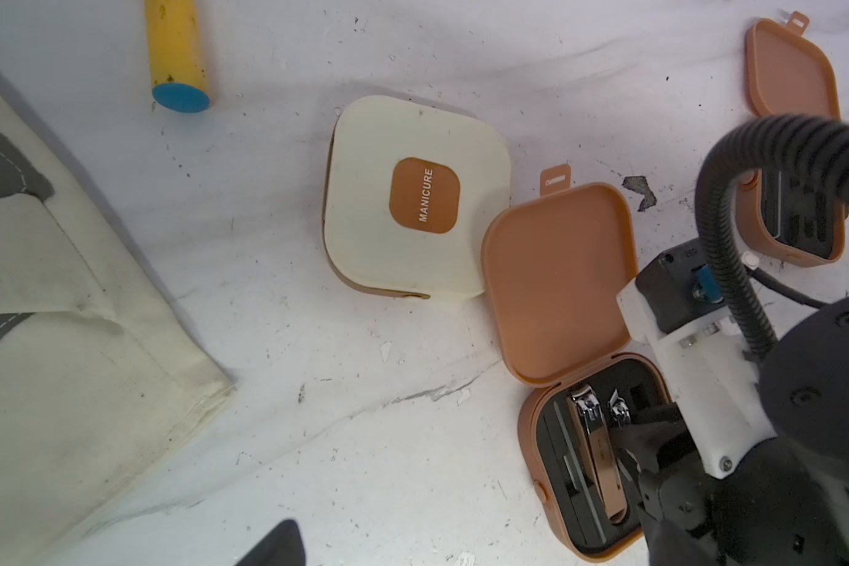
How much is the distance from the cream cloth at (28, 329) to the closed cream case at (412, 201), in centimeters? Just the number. 19.3
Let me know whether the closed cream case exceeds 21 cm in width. No.
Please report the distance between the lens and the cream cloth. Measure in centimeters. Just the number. 19.7
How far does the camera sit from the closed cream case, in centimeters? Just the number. 24.1
